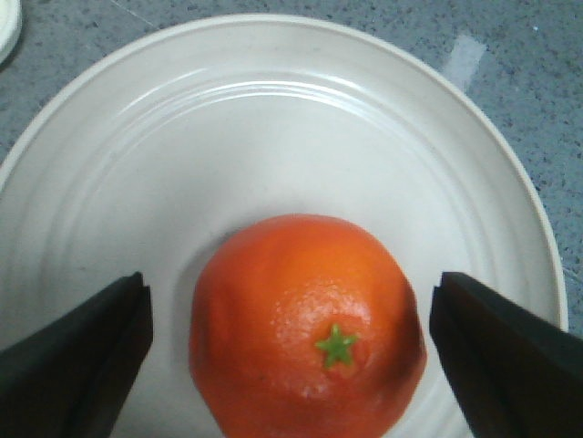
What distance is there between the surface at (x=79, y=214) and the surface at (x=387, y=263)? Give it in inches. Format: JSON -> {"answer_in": 4.2}
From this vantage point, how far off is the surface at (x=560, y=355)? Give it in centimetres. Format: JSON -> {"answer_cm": 7.2}
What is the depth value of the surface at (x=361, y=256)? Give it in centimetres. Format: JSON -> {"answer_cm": 12.3}
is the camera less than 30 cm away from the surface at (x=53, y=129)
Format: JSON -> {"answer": true}
